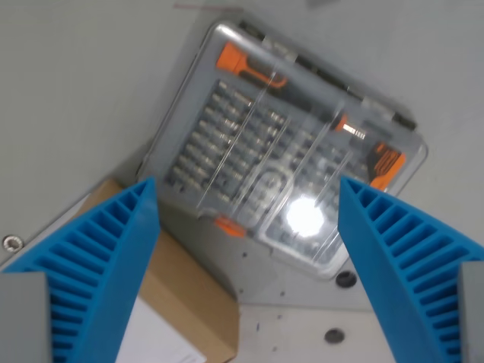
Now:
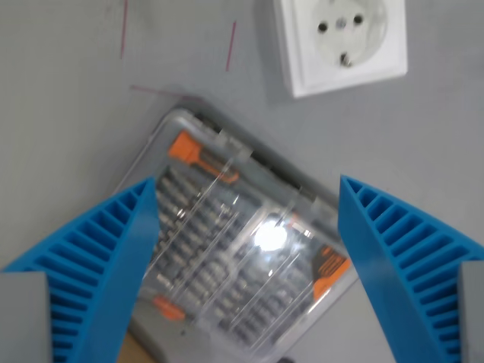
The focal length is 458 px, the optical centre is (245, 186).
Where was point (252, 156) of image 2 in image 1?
[297, 60]
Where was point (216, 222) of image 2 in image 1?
[268, 131]
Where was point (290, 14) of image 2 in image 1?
out of view
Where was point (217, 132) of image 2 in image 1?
[261, 39]
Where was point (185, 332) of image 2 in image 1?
[246, 254]
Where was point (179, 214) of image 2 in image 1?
[232, 127]
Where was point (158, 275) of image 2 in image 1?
[218, 193]
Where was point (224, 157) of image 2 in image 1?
[270, 64]
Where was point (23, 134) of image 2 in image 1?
[77, 66]
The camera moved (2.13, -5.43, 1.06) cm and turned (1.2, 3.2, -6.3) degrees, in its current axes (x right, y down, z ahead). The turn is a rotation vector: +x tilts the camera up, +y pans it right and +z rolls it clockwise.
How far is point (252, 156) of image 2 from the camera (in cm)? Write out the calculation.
Match in image 1: (297, 60)
Lens distortion: small
Corrected for the turn = (297, 60) rotated by (-1.2, -3.2, 6.3) degrees = (284, 76)
Parallax in y = 76 - 156 = -80 px
Pixels from centre = 76 - 186 = -110 px
Depth = (focal length * move down - pixels from centre * move ahead) / parallax = (458 * (-5.43) - (-110) * 1.06) / (-80) = (-2486.94 - (-116.6)) / (-80) = -2370.34 / (-80) = 29.6 cm
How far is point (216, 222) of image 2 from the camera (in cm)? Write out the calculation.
Match in image 1: (268, 131)
Lens distortion: small
Corrected for the turn = (268, 131) rotated by (-1.2, -3.2, 6.3) degrees = (248, 142)
Parallax in y = 142 - 222 = -80 px
Pixels from centre = 142 - 186 = -44 px
Depth = (focal length * move down - pixels from centre * move ahead) / parallax = (458 * (-5.43) - (-44) * 1.06) / (-80) = (-2486.94 - (-46.64)) / (-80) = -2440.3 / (-80) = 30.5 cm
